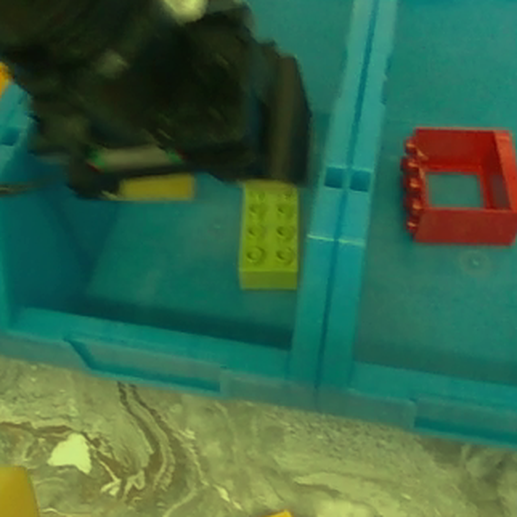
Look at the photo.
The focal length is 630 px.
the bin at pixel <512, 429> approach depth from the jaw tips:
13.9 centimetres
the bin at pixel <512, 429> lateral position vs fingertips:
10.1 centimetres right
